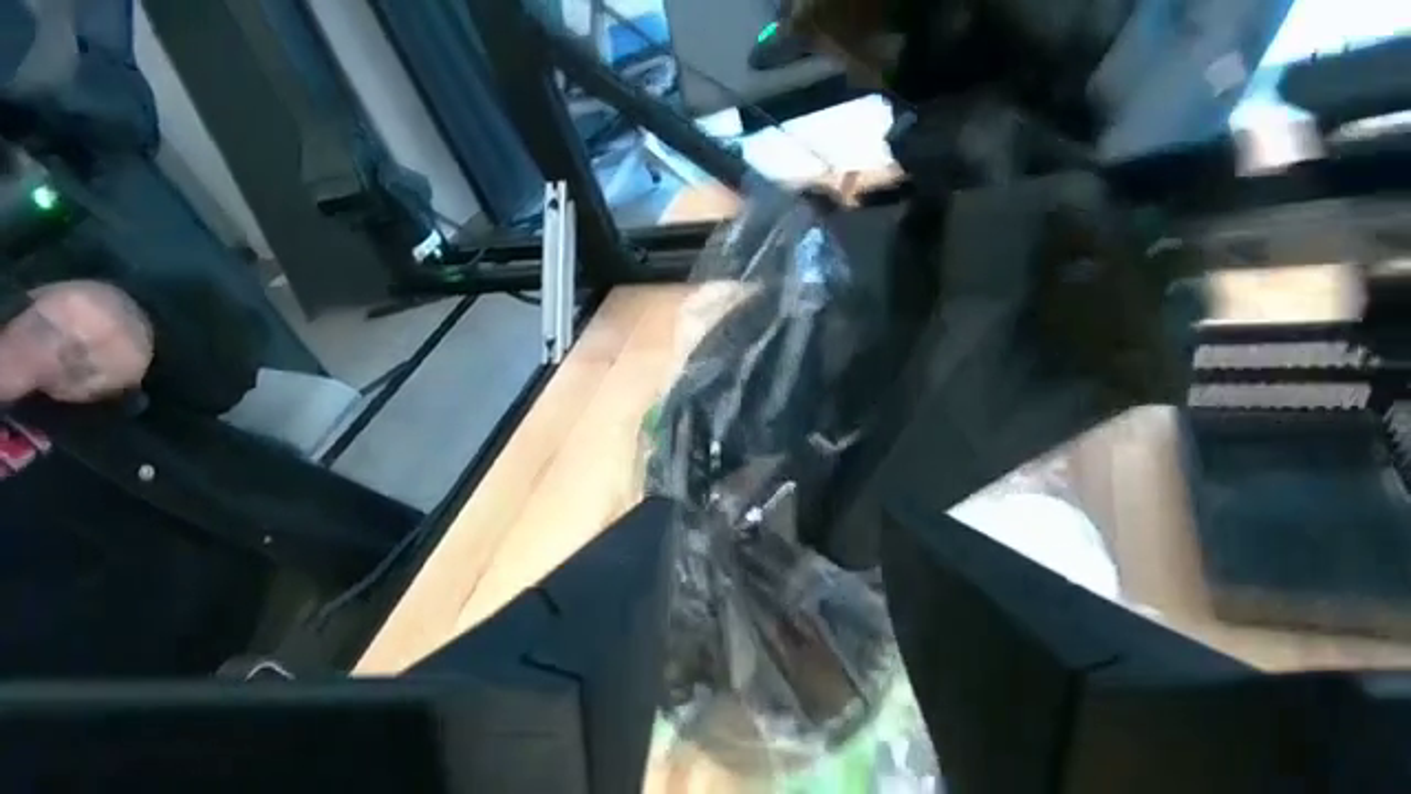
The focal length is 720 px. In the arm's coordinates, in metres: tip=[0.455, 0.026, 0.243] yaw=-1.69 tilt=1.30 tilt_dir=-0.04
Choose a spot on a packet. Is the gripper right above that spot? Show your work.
Packet: pixel (763, 440)
Spot straight below the gripper: below the image
Gap right in the image ≈ -0.006 m
Gap up in the image ≈ 0.036 m
Image right, in the arm's axes = (cos(yaw), sin(yaw)) = (cos(-1.69), sin(-1.69)) = (-0.119, -0.993)
Image up, in the arm's axes = (-sin(yaw), cos(yaw)) = (0.993, -0.119)
Move = gap right · image right + gap up · image up = -0.006 · (-0.119, -0.993) + 0.036 · (0.993, -0.119) = (0.036, 0.002) m
Goal = tip + move = (0.455, 0.026) + (0.036, 0.002) = (0.491, 0.028) m
Length of the move = √(0.036² + 0.002²) = 0.036 m
Lined up (within 0.02 m)? 0.036 ≥ 0.02, so no
